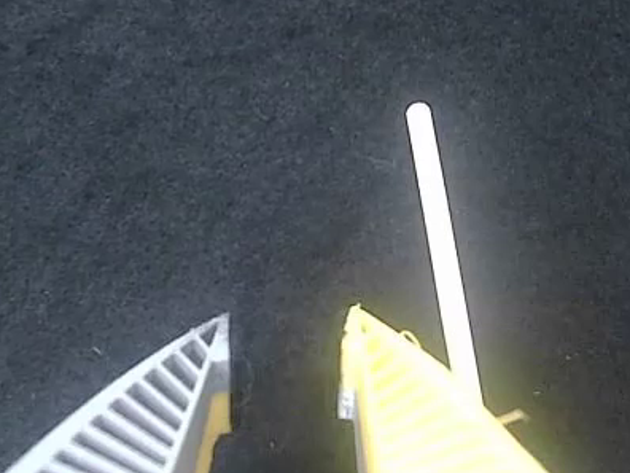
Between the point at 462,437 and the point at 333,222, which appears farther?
the point at 333,222

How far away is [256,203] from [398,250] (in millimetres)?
37

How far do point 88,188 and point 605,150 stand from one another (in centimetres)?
13.4

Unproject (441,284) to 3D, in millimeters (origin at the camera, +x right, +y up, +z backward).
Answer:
(31, -12, -175)

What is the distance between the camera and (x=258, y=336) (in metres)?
0.17

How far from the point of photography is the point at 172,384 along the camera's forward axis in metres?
0.11

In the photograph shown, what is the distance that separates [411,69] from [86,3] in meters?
0.09

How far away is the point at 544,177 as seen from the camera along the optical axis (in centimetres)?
18.8

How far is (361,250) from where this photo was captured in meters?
0.18

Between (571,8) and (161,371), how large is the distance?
161mm

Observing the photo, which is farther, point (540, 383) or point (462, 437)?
point (540, 383)

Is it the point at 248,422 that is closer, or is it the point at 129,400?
the point at 129,400

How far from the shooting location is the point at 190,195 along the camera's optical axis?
176mm

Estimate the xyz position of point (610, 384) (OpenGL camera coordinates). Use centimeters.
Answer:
(7.1, -3.5, -17.1)

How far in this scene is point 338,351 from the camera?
0.546ft

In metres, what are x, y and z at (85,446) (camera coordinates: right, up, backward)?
(-0.031, -0.029, -0.099)

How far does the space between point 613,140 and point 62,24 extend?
0.15 metres

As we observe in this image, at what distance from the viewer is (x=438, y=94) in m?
0.19

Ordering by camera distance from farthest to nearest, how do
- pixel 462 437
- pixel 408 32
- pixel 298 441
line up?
pixel 408 32, pixel 298 441, pixel 462 437

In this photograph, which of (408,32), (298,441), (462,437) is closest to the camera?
(462,437)

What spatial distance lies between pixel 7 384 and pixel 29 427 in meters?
0.01

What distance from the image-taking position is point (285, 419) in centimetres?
16.1

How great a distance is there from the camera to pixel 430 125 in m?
0.19
